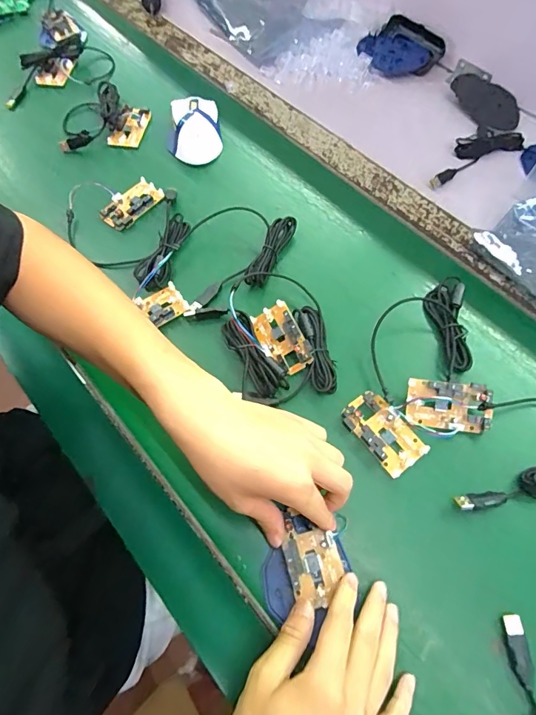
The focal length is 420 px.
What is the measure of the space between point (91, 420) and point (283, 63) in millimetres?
626

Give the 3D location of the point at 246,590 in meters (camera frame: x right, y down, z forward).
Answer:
(-0.018, 0.197, 0.352)

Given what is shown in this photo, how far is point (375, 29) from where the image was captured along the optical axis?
0.682m

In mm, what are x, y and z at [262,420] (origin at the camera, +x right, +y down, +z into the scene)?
(-4, 48, 322)

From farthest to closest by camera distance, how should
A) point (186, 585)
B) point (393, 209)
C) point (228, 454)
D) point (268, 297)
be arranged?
point (393, 209) → point (268, 297) → point (186, 585) → point (228, 454)

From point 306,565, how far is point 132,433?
0.204m

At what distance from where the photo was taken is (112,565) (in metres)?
0.468

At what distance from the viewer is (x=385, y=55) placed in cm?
67.4

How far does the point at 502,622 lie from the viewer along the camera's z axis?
0.335 metres

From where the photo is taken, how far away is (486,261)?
19.21 inches

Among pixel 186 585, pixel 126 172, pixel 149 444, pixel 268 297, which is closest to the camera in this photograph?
pixel 186 585

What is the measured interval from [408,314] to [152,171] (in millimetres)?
401

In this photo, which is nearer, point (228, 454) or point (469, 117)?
point (228, 454)

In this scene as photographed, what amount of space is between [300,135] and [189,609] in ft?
1.956

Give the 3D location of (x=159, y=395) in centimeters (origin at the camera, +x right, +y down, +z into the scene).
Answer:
(-7.9, 2.8, 30.4)

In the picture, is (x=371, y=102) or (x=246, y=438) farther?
(x=371, y=102)

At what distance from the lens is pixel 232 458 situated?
300mm

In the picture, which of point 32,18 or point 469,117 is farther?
point 32,18

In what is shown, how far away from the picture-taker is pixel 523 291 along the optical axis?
1.541 feet

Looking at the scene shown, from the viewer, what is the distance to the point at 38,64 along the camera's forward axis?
68.0 cm

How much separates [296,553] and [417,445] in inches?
5.86

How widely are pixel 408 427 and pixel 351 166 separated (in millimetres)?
370

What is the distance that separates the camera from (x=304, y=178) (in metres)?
0.569
